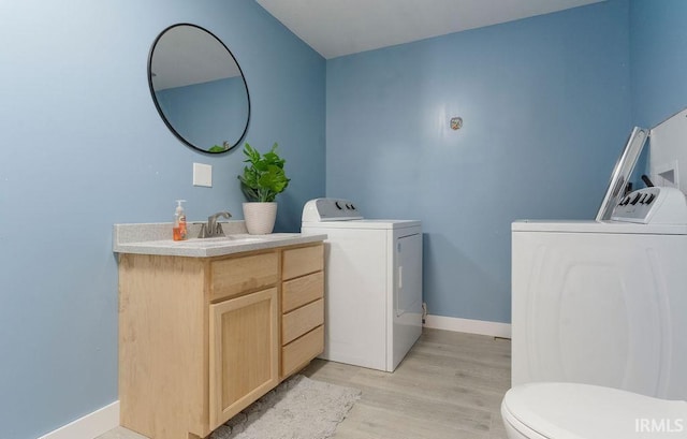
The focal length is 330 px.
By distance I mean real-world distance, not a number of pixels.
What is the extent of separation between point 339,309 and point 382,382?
50cm

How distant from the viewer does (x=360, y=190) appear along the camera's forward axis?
3094 mm

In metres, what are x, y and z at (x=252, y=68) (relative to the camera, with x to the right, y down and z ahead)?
(-0.62, -1.04, 2.30)

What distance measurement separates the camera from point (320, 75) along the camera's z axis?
315 centimetres

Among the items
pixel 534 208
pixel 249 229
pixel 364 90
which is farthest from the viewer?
pixel 364 90

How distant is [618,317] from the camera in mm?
1362

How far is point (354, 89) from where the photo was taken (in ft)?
10.2

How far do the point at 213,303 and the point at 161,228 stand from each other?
60 centimetres

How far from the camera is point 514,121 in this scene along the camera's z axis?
2.57 metres

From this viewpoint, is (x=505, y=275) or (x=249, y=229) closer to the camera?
(x=249, y=229)

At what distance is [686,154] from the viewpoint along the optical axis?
4.97 feet

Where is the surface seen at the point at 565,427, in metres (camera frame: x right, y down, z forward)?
(0.53, 0.49, 0.79)

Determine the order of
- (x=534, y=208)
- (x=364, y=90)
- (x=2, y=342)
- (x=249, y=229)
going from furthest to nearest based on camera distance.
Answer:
(x=364, y=90) → (x=534, y=208) → (x=249, y=229) → (x=2, y=342)

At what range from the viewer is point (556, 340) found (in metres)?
1.45

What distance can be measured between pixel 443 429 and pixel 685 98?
186 cm

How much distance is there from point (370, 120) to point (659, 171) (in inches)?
79.7

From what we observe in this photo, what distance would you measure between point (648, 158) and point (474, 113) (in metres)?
1.14

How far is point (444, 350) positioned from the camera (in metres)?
2.34

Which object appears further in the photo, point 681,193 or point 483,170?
point 483,170

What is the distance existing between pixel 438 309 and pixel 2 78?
9.37ft

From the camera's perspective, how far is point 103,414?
1.42m

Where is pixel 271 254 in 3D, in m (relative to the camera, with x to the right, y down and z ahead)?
(-0.35, 0.17, 1.63)

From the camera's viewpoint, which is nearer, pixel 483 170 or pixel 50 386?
pixel 50 386
